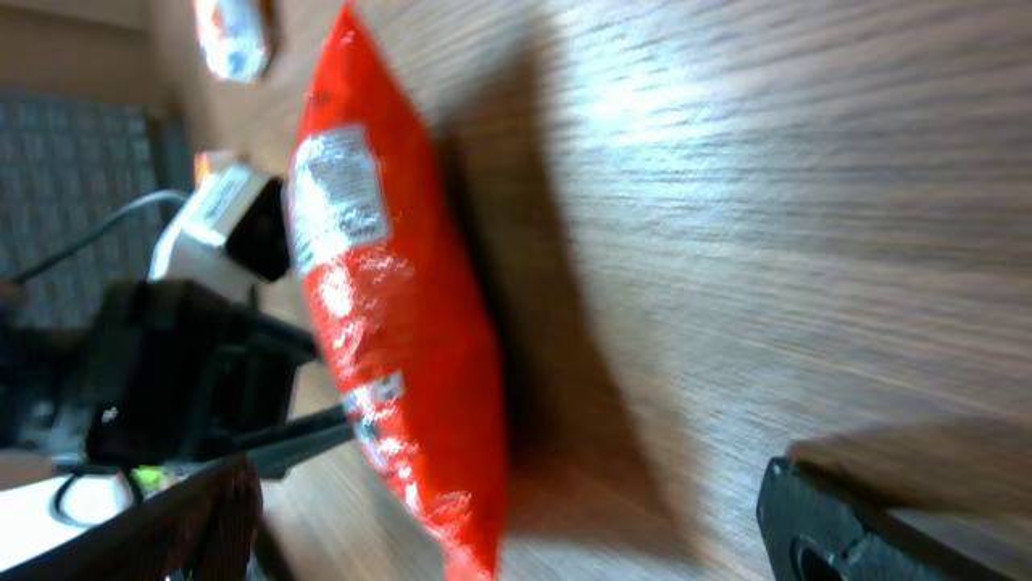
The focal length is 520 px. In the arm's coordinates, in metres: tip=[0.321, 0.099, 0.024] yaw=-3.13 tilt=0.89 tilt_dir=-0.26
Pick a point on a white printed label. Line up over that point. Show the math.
White printed label: at (339, 210)
Where the gripper would land: (642, 419)
Error right in the image ≈ -0.060 m
Error up in the image ≈ 0.046 m
Image right, in the arm's axes = (cos(yaw), sin(yaw)) = (cos(-3.13), sin(-3.13)) = (-1.000, -0.012)
Image up, in the arm's axes = (-sin(yaw), cos(yaw)) = (0.012, -1.000)
Move = error right × image right + error up × image up = -0.060 × (-1.000, -0.012) + 0.046 × (0.012, -1.000) = (0.061, -0.045) m
New position = tip + move = (0.321, 0.099) + (0.061, -0.045) = (0.382, 0.054) m
Length of the move = √(0.061² + (-0.045)²) = 0.076 m
Already lined up (within 0.02 m)? 0.076 ≥ 0.02, so no
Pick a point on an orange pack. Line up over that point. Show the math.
Orange pack: at (381, 263)
Where the gripper would land: (642, 419)
Error right in the image ≈ -0.052 m
Error up in the image ≈ 0.033 m
Image right, in the arm's axes = (cos(yaw), sin(yaw)) = (cos(-3.13), sin(-3.13)) = (-1.000, -0.012)
Image up, in the arm's axes = (-sin(yaw), cos(yaw)) = (0.012, -1.000)
Move = error right × image right + error up × image up = -0.052 × (-1.000, -0.012) + 0.033 × (0.012, -1.000) = (0.052, -0.032) m
New position = tip + move = (0.321, 0.099) + (0.052, -0.032) = (0.373, 0.067) m
Length of the move = √(0.052² + (-0.032)²) = 0.061 m
Already lined up (within 0.02 m)? 0.061 ≥ 0.02, so no
